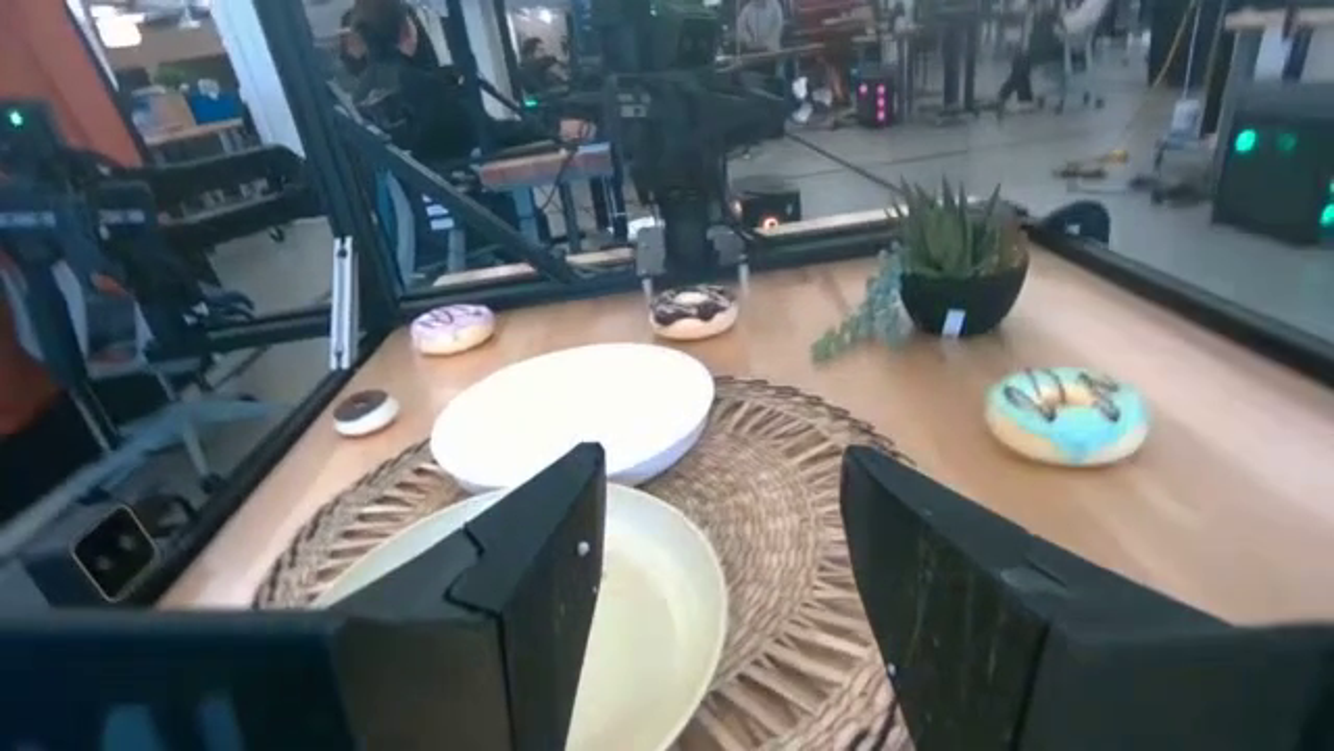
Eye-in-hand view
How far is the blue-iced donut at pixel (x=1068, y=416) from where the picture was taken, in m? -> 0.378 m
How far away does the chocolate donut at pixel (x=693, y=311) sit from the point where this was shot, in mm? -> 622 mm
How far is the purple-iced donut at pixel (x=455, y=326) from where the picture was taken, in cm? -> 68.6 cm
